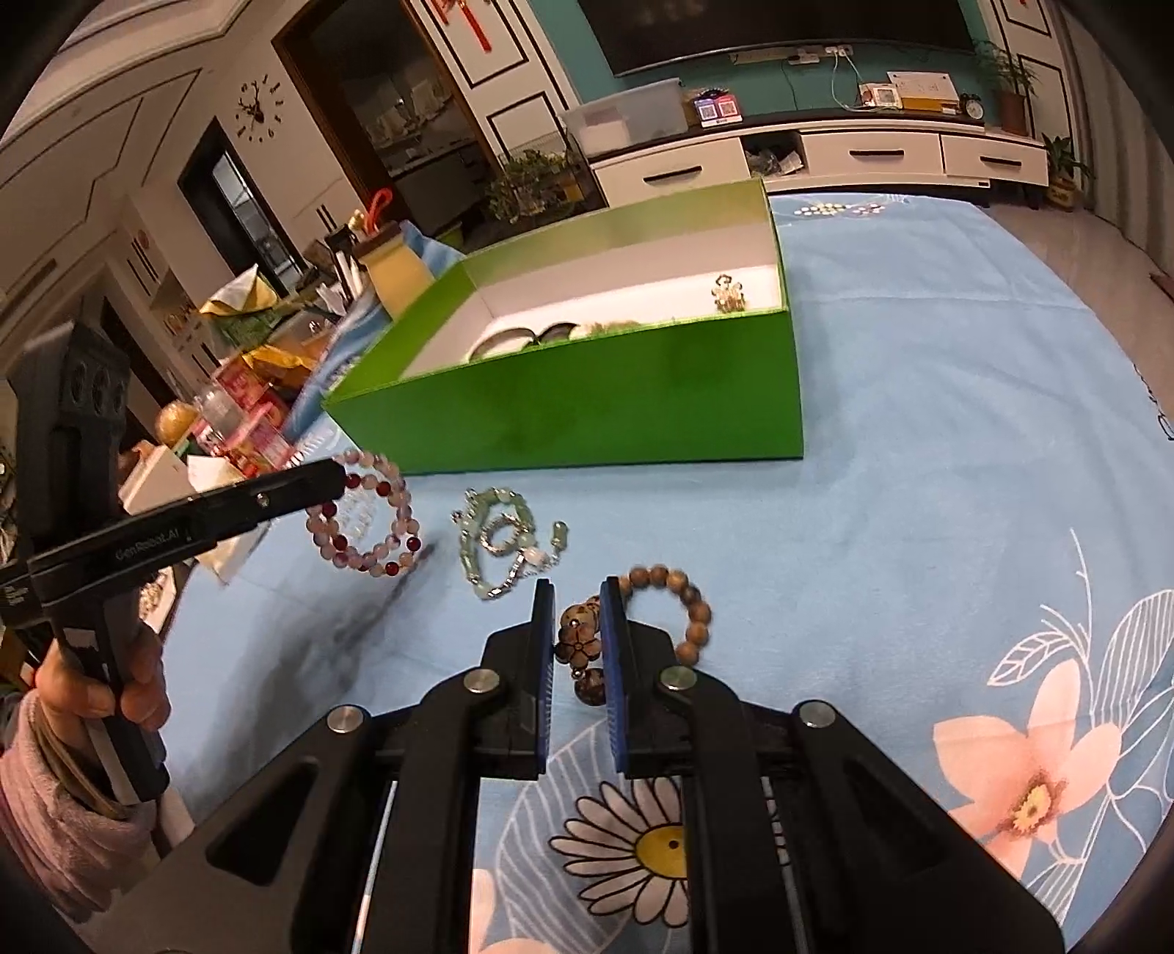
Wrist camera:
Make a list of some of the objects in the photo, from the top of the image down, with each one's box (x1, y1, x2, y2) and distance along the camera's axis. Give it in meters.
clear plastic storage bin: [564, 79, 688, 158], 1.328 m
green potted plant: [488, 149, 581, 224], 1.695 m
green box: [325, 180, 803, 473], 0.164 m

